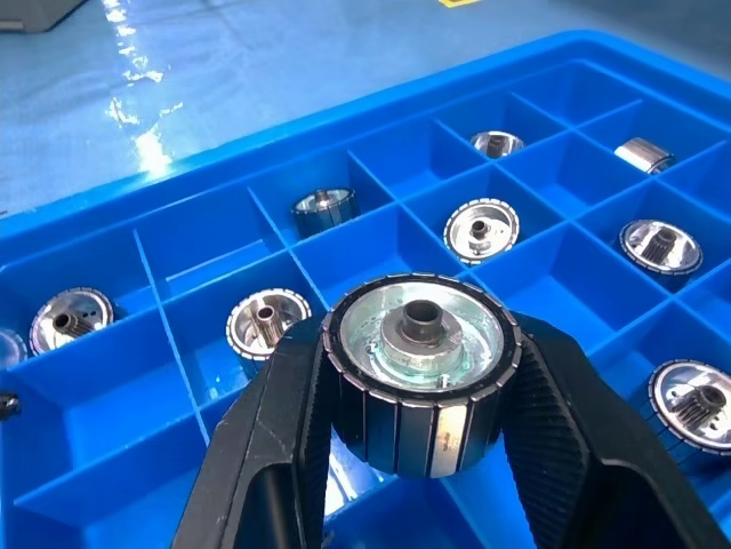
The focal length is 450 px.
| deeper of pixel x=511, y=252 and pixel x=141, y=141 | pixel x=141, y=141 |
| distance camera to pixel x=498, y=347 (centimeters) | 8.0 |
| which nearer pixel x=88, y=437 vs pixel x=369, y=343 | pixel x=369, y=343 |
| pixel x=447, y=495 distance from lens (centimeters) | 12.5 |
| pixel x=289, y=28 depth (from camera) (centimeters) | 50.7 |
